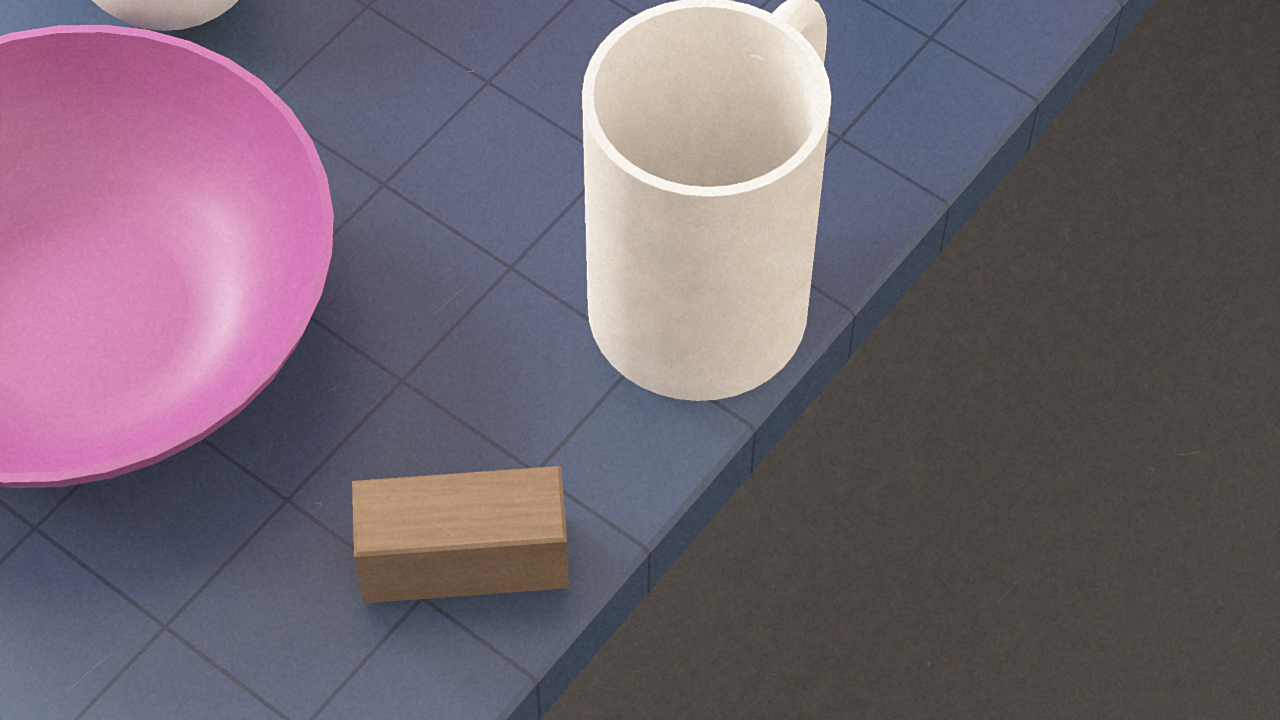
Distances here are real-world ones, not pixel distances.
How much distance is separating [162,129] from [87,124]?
25 mm

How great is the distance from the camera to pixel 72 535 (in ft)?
2.471

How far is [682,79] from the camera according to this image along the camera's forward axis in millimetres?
749

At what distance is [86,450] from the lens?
2.484ft

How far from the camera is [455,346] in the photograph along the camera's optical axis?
789mm

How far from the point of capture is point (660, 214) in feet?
2.289

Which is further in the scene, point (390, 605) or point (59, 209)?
point (59, 209)

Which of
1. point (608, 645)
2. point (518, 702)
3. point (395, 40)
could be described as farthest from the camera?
point (608, 645)

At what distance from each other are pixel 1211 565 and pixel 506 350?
29.98 inches

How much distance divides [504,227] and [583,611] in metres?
0.140

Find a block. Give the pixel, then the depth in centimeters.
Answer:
(460, 534), 71.8 centimeters

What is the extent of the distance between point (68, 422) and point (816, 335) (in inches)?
9.18

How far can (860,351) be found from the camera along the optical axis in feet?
4.980

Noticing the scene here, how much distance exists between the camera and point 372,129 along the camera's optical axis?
0.833m

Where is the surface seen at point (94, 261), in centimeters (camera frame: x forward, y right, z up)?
(80.0, -17.4, 3.1)

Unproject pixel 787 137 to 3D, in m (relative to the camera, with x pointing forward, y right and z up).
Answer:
(0.752, 0.044, 0.067)

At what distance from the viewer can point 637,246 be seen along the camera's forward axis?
717mm

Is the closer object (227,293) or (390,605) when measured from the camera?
(390,605)
